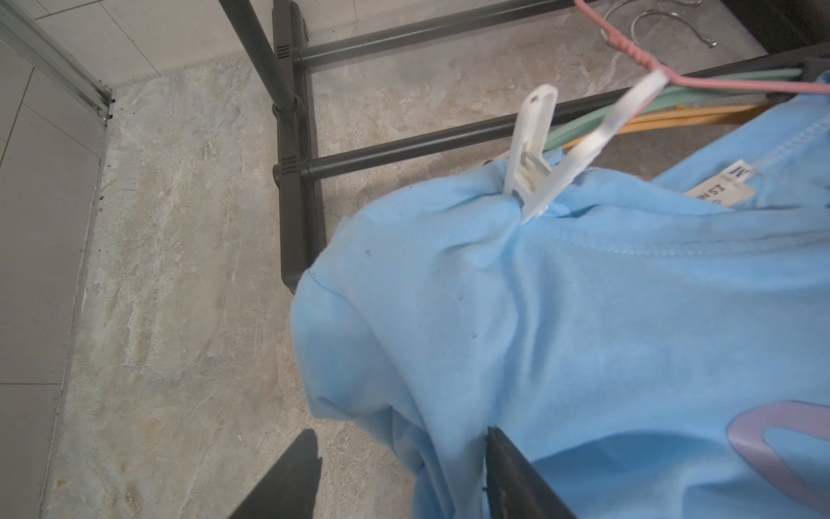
Tool tip up/down in camera frame to the white clothespin at (534, 182)	Up.
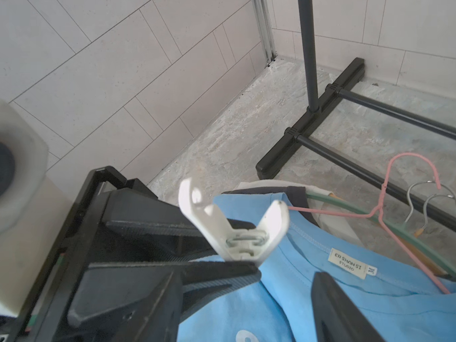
Tool tip up/down in camera frame to the white clothespin at (227, 243)	Up.
